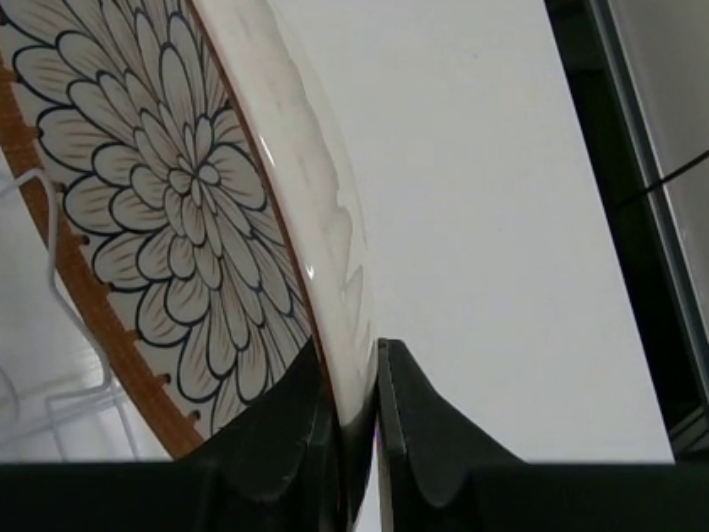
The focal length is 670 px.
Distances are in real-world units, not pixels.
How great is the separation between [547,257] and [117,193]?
0.37 meters

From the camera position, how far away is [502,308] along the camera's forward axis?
47.2 cm

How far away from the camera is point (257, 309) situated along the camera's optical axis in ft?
0.65

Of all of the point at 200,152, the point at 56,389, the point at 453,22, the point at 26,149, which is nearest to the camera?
the point at 200,152

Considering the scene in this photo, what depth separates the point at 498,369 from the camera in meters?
0.46

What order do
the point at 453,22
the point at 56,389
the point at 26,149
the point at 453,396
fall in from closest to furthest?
1. the point at 26,149
2. the point at 56,389
3. the point at 453,396
4. the point at 453,22

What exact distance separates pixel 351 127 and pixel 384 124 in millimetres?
27

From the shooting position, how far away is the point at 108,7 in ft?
0.59

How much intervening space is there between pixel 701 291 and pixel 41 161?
28.39 inches

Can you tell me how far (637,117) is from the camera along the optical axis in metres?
0.74

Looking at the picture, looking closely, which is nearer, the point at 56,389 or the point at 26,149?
the point at 26,149

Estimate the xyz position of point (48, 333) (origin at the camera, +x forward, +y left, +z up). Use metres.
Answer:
(0.306, 0.141, -0.031)

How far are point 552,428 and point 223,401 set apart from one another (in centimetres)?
33.6

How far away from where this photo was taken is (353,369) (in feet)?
0.36

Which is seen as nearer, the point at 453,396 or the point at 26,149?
the point at 26,149

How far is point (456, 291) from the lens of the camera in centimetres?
45.0

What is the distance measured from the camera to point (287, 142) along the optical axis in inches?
4.00

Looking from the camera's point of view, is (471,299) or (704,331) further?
(704,331)

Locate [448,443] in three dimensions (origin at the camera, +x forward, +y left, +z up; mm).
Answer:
(86, -12, -23)

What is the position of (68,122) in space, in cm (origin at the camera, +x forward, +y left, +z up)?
(21.3, 9.2, 4.6)

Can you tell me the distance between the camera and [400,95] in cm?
44.7

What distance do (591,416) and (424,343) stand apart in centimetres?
17.3

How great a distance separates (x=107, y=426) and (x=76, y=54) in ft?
0.61
